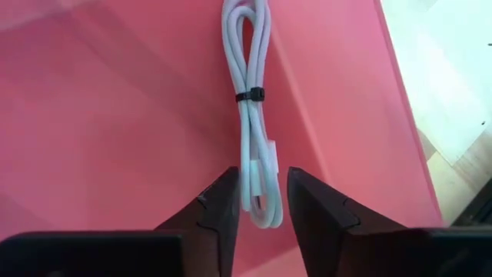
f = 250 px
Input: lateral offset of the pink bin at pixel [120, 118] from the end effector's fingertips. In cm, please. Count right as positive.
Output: -7.4
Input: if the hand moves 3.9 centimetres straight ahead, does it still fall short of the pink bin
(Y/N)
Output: N
